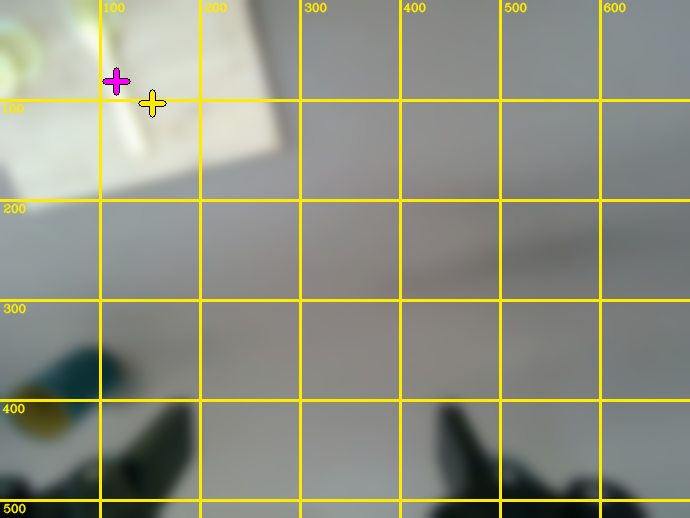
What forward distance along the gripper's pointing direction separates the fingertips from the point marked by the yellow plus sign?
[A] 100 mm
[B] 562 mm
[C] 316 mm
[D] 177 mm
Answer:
C
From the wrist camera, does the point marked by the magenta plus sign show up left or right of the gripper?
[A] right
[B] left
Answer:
B
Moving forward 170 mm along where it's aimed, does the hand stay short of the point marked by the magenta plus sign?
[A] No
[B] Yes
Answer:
B
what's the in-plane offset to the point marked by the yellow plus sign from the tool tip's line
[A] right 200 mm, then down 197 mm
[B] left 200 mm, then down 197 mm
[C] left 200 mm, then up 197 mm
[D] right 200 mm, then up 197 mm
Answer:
C
